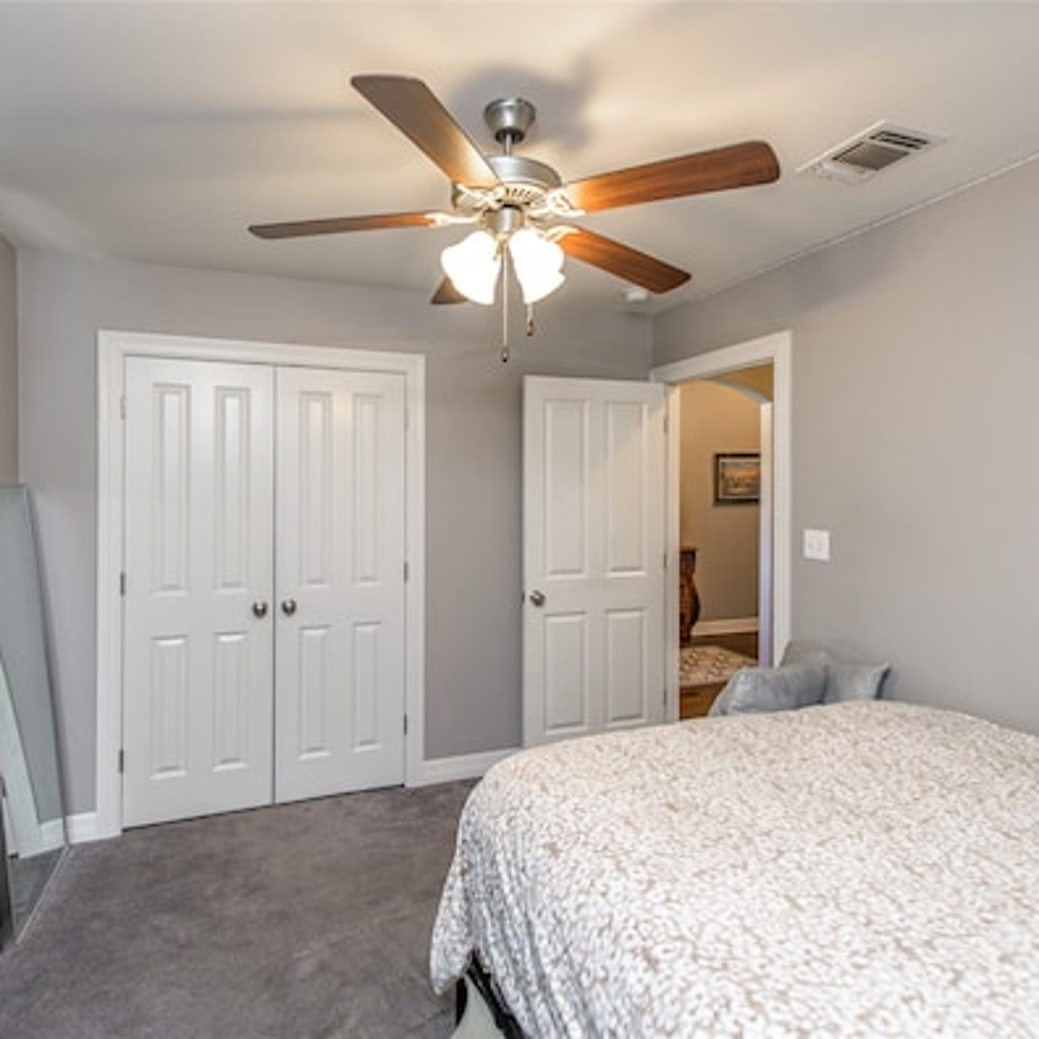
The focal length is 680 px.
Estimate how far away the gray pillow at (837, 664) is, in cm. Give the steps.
Opposite edges: (781, 657), (883, 691)
Physical span ≈ 38.5 cm
Apparent span = √((883 − 781)² + (691 − 657)²) = 108 px
Depth = focal length × physical span ÷ apparent span = 680 × 38.5 ÷ 108 = 242.4 cm
